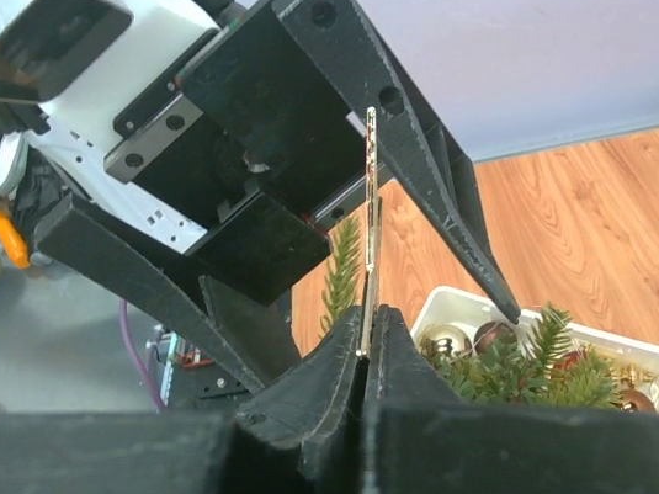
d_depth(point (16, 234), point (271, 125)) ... 72.5 cm
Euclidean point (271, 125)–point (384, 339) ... 10.3 cm
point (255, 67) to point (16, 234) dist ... 88.3 cm
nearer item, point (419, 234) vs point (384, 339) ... Point (384, 339)
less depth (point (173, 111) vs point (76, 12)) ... Point (76, 12)
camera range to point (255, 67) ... 17.3 cm
